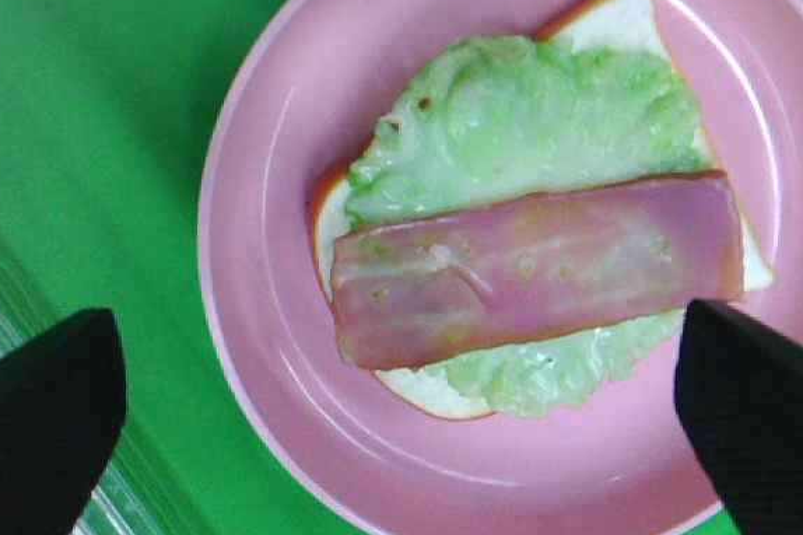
### Considering only width, is the pink-red bacon strip narrow enough to pass between fingers opened to 10 centimetres?
yes

### Camera stays still; the pink-red bacon strip moves. Right or left to be horizontally centred?
left

